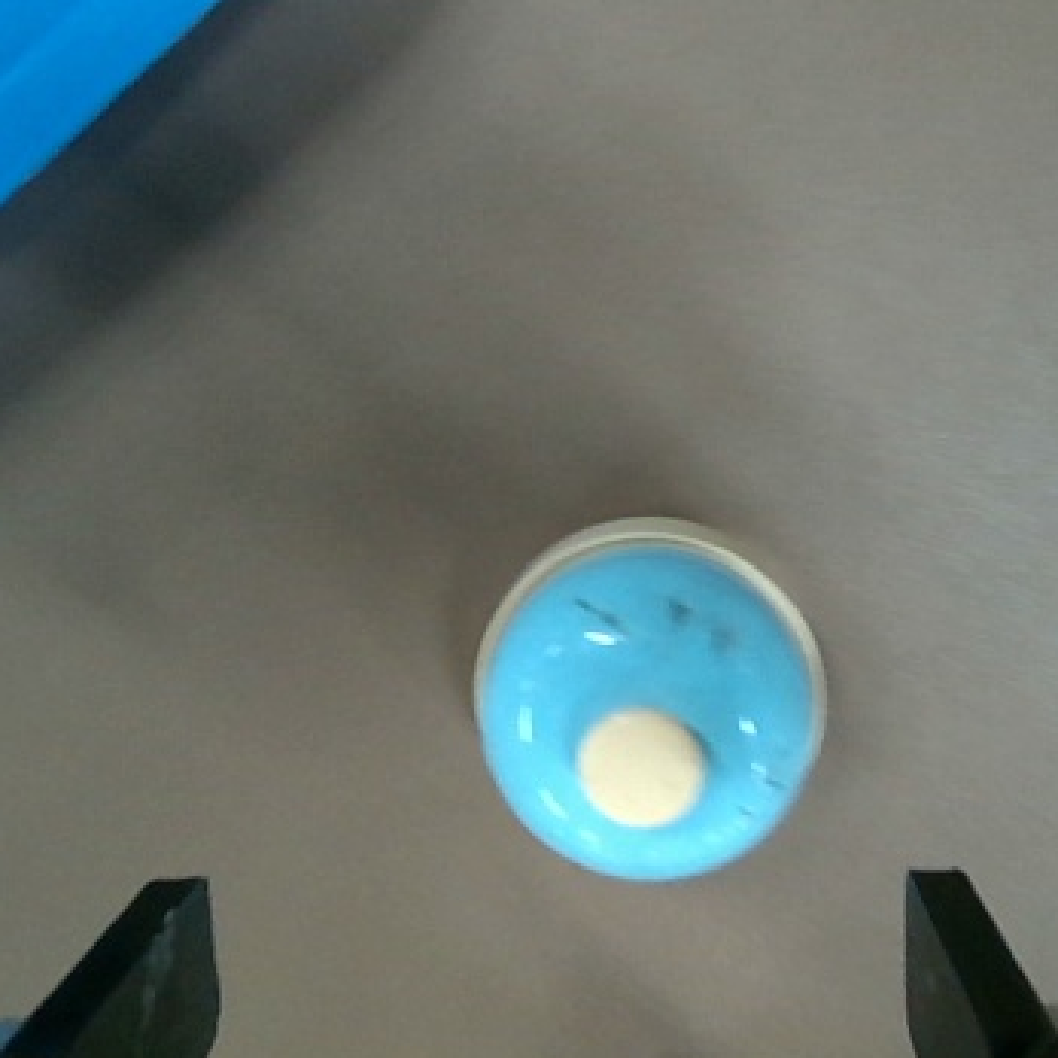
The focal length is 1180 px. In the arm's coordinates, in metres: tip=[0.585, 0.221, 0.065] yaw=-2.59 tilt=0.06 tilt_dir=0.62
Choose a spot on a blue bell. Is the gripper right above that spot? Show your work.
Blue bell: pixel (652, 694)
Going straight down, the gripper lands at: (579, 812)
Error right in the image: about 0.013 m
Error up in the image: about 0.020 m
Image right, in the arm's axes = (cos(yaw), sin(yaw)) = (cos(-2.59), sin(-2.59)) = (-0.852, -0.524)
Image up, in the arm's axes = (-sin(yaw), cos(yaw)) = (0.524, -0.852)
Move = error right * image right + error up * image up = 0.013 * (-0.852, -0.524) + 0.020 * (0.524, -0.852) = (-0.001, -0.024) m
Target = tip + move = (0.585, 0.221) + (-0.001, -0.024) = (0.584, 0.197) m
Distance to move = sqrt((-0.001)^2 + (-0.024)^2) = 0.024 m
Lined up (within 0.02 m)? 0.024 >= 0.02, so no
